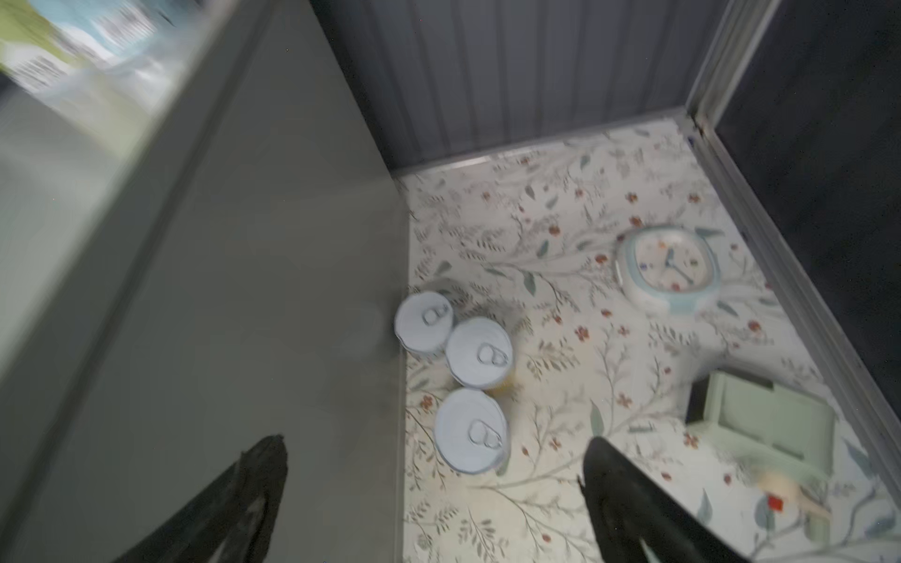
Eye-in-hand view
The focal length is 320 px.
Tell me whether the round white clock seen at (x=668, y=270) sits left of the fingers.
no
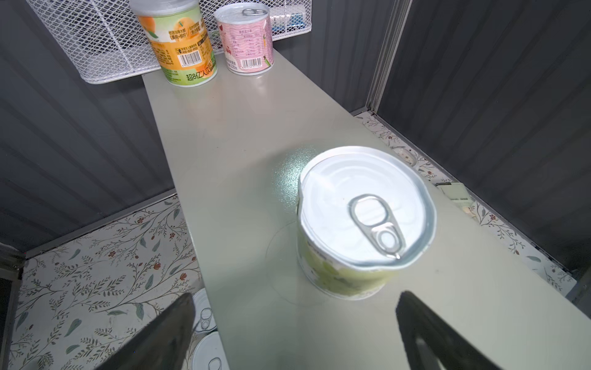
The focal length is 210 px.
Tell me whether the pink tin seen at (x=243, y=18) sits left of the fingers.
yes
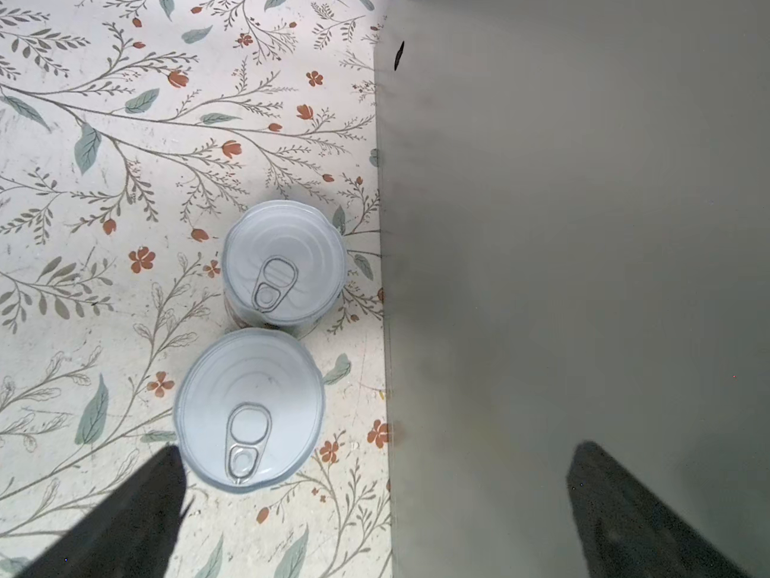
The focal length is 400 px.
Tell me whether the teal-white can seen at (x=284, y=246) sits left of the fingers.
yes
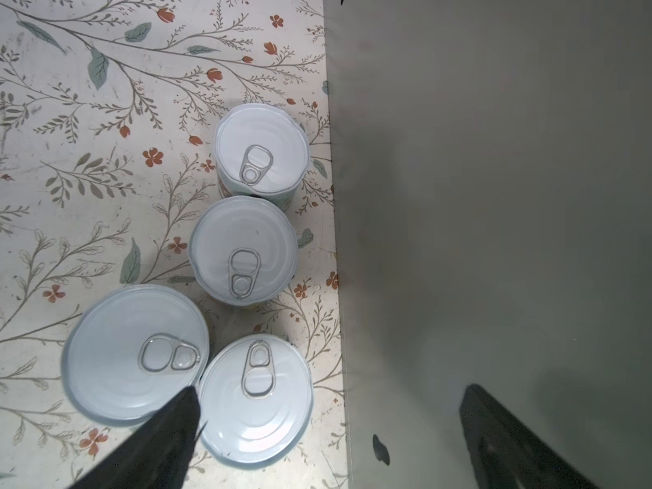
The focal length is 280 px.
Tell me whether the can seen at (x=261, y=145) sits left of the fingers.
yes
